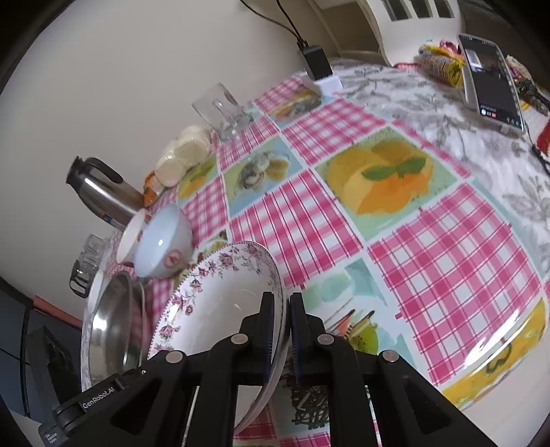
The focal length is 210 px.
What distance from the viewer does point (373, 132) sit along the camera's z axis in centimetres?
21.2

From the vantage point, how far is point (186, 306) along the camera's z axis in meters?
0.192

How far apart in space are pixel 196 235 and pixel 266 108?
0.325 metres

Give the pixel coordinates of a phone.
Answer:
[492, 79]

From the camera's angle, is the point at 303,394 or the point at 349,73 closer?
the point at 303,394

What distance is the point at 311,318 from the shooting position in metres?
0.094

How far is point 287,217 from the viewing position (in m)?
0.220

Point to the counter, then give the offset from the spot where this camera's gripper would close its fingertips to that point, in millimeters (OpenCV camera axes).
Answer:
[430,268], offset (110, -17, -4)

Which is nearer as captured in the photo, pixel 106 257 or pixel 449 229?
pixel 449 229

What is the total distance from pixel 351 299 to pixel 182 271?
23.3 centimetres

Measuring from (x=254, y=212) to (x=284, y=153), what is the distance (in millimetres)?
100

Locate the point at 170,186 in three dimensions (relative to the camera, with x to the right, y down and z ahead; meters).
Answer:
(-0.259, -0.133, 0.446)

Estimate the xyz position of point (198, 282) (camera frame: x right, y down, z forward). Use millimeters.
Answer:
(-81, 40, 198)

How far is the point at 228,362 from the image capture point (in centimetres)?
6.3

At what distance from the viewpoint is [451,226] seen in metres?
0.127

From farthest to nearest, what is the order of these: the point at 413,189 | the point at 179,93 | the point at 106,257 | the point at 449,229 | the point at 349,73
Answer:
the point at 106,257, the point at 179,93, the point at 349,73, the point at 413,189, the point at 449,229

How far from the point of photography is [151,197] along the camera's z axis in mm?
462

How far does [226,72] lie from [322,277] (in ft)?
1.957

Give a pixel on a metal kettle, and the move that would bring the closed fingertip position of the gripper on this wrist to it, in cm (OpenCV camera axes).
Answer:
(100,193), offset (-45.9, -16.4, 25.7)

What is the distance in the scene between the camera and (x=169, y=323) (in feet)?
0.601

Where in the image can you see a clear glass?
(222, 110)
